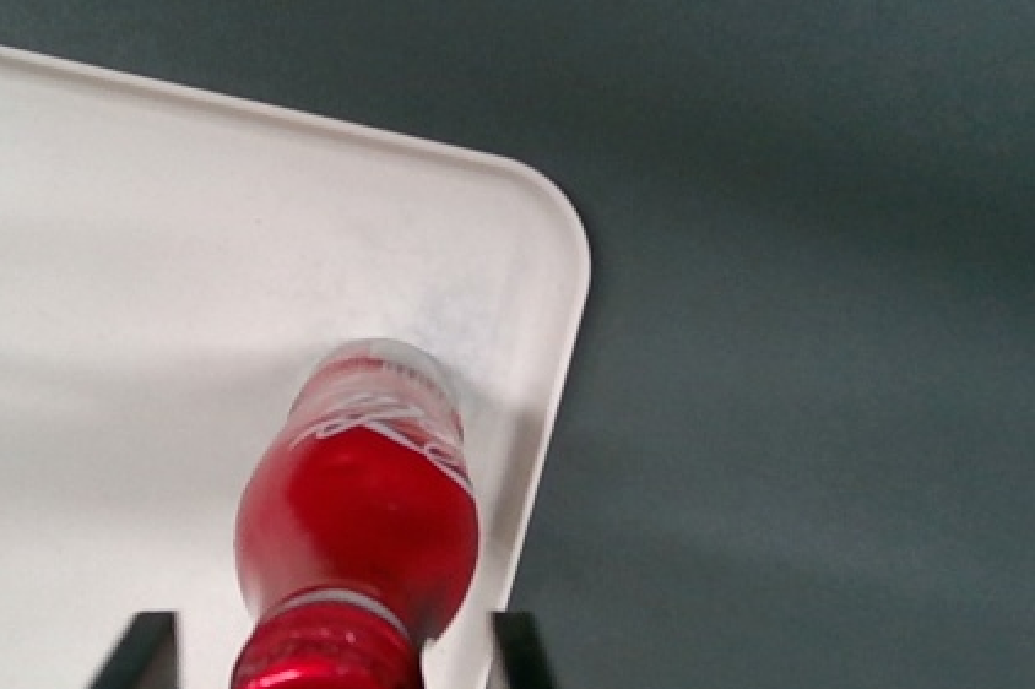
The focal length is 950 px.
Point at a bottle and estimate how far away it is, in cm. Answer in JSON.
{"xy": [359, 506], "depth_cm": 17.6}
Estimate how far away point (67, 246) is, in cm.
30.2
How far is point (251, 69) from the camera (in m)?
0.293
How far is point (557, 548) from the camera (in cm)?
31.5
